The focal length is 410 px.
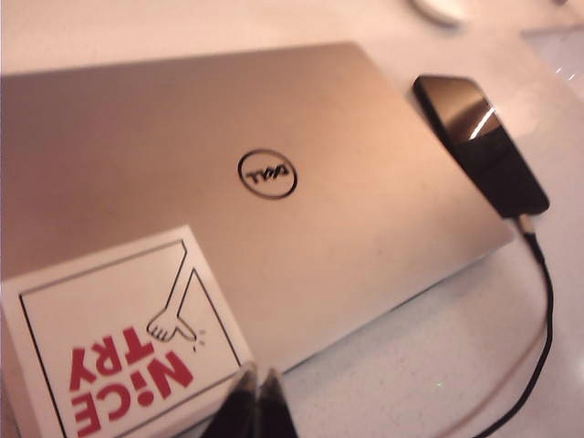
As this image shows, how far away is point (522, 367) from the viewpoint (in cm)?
28.4

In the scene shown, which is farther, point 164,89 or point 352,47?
point 352,47

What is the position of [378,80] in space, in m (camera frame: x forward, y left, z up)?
(0.367, -0.069, 0.123)

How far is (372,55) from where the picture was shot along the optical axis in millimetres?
424

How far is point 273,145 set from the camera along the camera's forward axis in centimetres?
28.5

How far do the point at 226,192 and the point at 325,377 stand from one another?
123mm

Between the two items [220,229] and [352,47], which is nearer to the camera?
[220,229]

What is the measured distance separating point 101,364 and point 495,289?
0.268m

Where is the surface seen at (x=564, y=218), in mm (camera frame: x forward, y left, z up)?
(386, -245, 1)

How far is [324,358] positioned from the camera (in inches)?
9.48

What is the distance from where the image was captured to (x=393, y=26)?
468 mm

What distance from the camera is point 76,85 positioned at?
25.6cm

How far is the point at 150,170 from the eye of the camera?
242mm

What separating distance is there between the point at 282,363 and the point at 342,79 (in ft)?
0.793

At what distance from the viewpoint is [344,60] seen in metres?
0.366

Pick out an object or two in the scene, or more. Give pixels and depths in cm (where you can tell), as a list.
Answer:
- white sticker (119, 347): 18.9 cm
- phone (479, 140): 38.8 cm
- closed laptop (275, 182): 26.8 cm
- charging cable (547, 311)

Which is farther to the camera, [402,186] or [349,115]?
[349,115]

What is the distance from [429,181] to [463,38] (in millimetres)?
289
